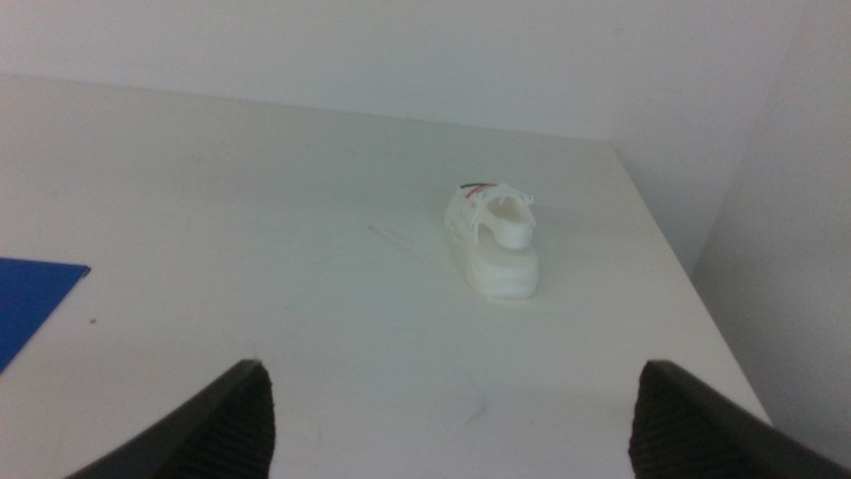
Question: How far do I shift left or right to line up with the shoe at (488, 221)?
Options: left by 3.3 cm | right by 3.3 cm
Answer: right by 3.3 cm

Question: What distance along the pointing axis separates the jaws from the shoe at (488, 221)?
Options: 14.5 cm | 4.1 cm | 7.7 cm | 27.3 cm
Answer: 27.3 cm

